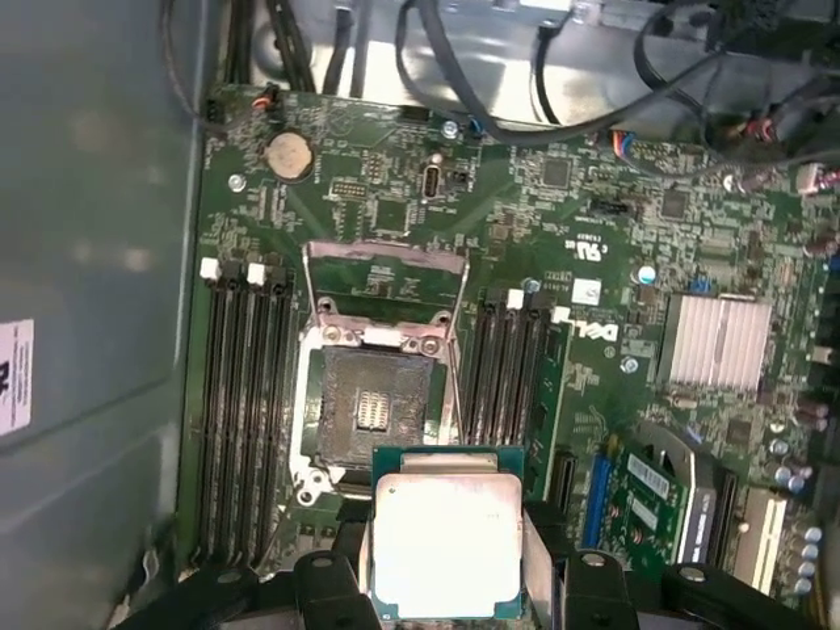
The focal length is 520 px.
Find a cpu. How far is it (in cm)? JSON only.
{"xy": [446, 544], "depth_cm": 14.4}
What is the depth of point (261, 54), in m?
0.250
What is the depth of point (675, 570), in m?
0.102
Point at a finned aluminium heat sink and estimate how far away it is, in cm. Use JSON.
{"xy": [715, 344], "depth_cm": 24.4}
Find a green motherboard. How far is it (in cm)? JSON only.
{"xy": [395, 211], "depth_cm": 24.4}
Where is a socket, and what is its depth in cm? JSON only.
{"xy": [378, 411], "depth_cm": 24.9}
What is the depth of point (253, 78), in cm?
25.2
